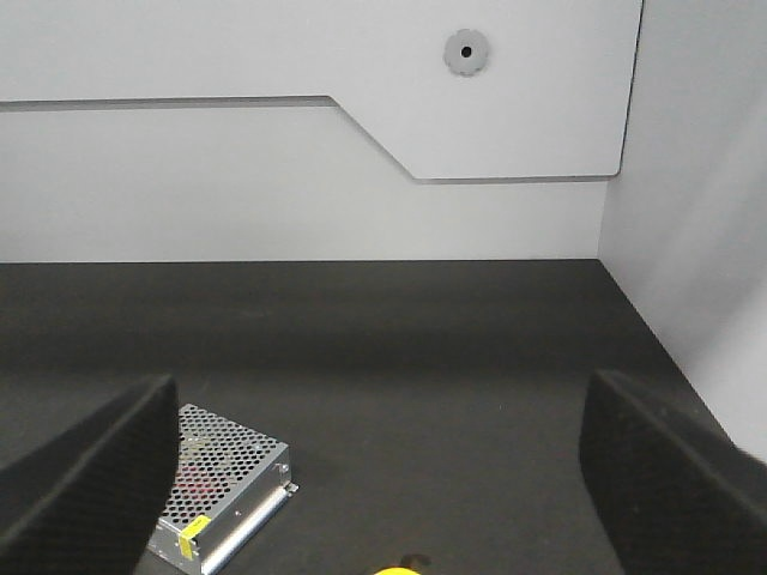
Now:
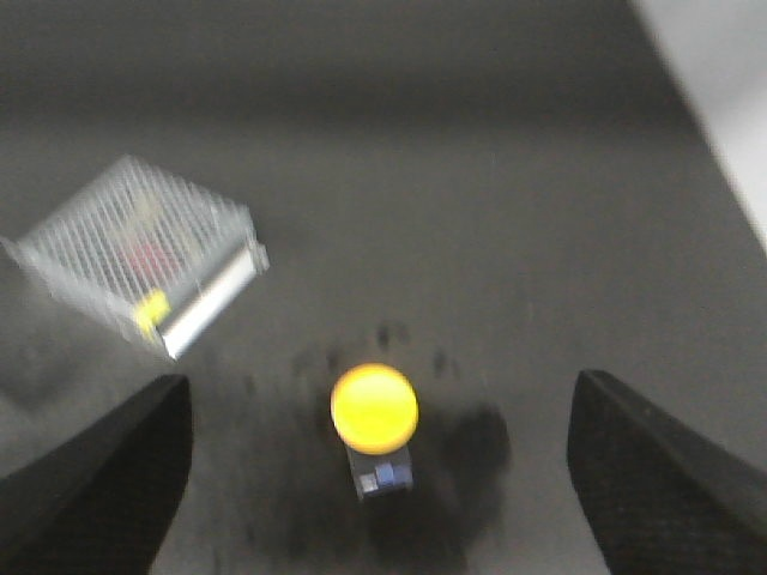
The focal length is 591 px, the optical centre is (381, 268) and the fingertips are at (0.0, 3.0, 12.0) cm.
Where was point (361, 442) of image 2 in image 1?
out of view
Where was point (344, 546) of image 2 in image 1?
out of view
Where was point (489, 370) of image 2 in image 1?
out of view
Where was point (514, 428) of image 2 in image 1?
out of view
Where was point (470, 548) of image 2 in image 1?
out of view
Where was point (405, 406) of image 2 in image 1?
out of view
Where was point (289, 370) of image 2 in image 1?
out of view
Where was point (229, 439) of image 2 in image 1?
out of view
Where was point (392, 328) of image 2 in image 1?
[414, 557]
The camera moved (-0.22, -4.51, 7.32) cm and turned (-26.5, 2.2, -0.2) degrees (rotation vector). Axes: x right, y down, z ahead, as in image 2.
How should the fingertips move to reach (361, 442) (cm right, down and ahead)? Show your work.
Same point in image 1: out of view, so can't triangulate
Estimated depth ≈ 26.4 cm
Right of the camera = (x - centre x) * depth / focal length = (361 - 381) * 26.4 / 591 = -0.9 cm
Down from the camera = (y - centre y) * depth / focal length = (442 - 268) * 26.4 / 591 = 7.8 cm
From the fingertips = (right, down, depth) - fingertips = (-0.9, 7.8, 26.4) - (0.0, 3.0, 12.0) = (-0.9, 4.8, 14.4) cm
Between the fingers? no
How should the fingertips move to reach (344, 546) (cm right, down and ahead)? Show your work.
Same point in image 1: out of view, so can't triangulate
Estimated depth ≈ 30.6 cm
Right of the camera = (x - centre x) * depth / focal length = (344 - 381) * 30.6 / 591 = -1.9 cm
Down from the camera = (y - centre y) * depth / focal length = (546 - 268) * 30.6 / 591 = 14.4 cm
From the fingertips = (right, down, depth) - fingertips = (-1.9, 14.4, 30.6) - (0.0, 3.0, 12.0) = (-1.9, 11.4, 18.6) cm
Between the fingers? no
